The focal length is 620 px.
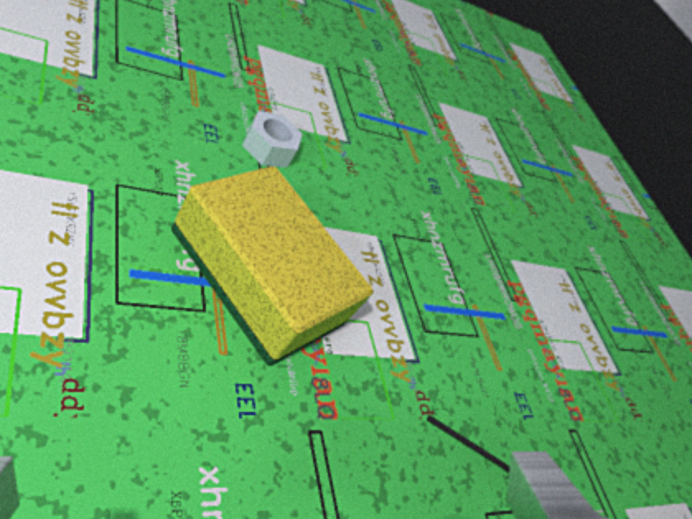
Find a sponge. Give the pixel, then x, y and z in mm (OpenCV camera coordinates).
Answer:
[269, 261], at (-37, 1, 297)

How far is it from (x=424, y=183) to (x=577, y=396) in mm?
184

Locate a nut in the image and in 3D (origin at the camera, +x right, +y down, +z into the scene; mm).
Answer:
(269, 147), at (-48, -70, 383)

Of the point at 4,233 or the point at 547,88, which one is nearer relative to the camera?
the point at 4,233

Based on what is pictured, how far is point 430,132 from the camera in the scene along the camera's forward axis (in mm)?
527

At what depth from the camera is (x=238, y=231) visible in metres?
0.30

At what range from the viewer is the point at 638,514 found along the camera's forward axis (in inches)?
14.57

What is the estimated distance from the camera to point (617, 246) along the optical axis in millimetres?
568

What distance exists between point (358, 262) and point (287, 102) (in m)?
0.14

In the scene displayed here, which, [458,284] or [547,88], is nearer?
[458,284]

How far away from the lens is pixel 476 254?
451mm

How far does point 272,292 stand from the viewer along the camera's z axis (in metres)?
0.29

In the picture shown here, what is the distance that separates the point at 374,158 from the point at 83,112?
0.21m

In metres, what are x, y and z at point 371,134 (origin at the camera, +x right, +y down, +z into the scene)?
(0.020, -0.097, 0.480)

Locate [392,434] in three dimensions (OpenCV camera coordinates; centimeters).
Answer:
(2.4, 8.9, 31.6)

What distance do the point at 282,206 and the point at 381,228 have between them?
0.349 ft

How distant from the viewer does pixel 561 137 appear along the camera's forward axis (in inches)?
25.94

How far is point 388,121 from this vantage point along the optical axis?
1.654 feet
